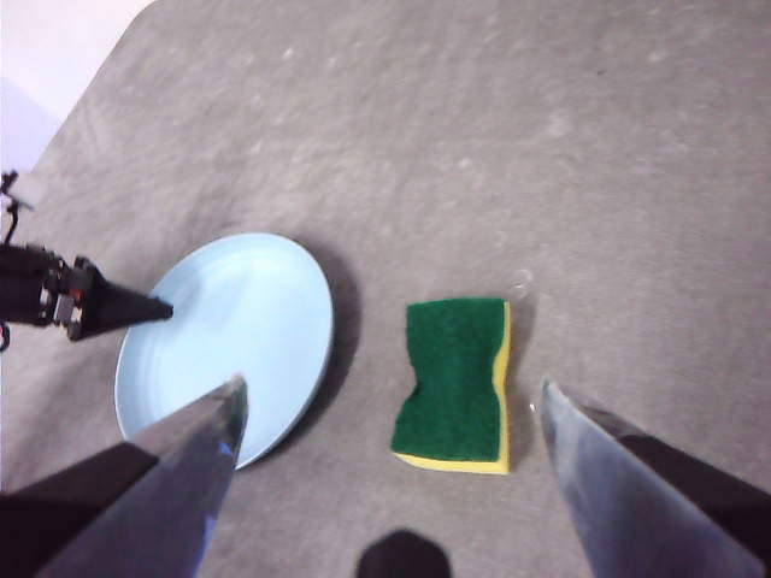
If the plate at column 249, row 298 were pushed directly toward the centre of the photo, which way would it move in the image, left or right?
right
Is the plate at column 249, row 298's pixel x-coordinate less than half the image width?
yes
